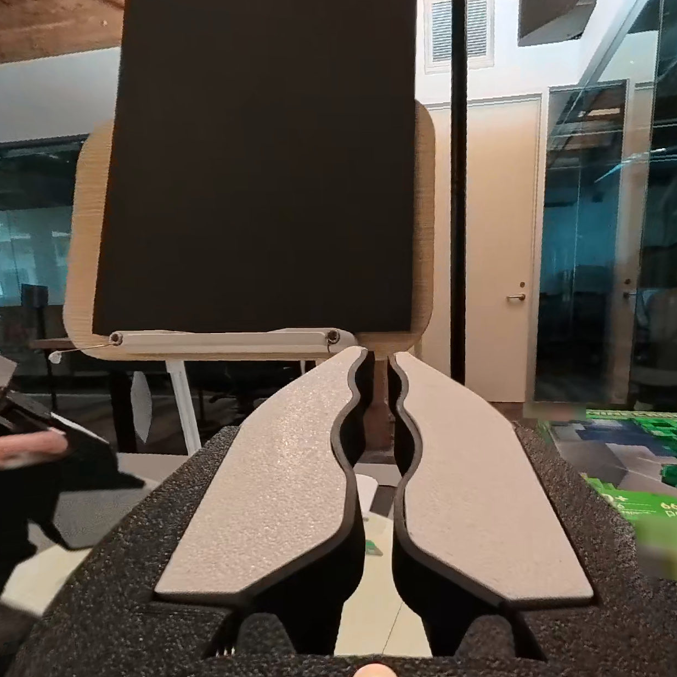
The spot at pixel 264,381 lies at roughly 253.6 cm from the camera.
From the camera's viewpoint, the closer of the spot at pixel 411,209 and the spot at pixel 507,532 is the spot at pixel 507,532.
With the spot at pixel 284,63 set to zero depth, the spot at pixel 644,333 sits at 247.1 cm.
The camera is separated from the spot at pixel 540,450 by 8.4 cm.
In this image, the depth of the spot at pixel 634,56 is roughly 256.7 cm.
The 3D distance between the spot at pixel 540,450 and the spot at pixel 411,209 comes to 31.9 cm.
